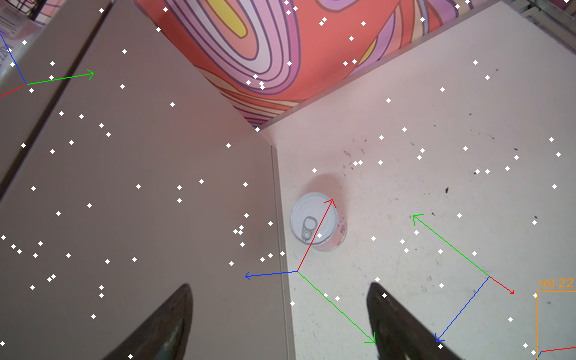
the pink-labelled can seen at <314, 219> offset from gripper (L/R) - 5.9 cm right
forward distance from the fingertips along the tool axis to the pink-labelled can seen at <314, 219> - 17.9 cm
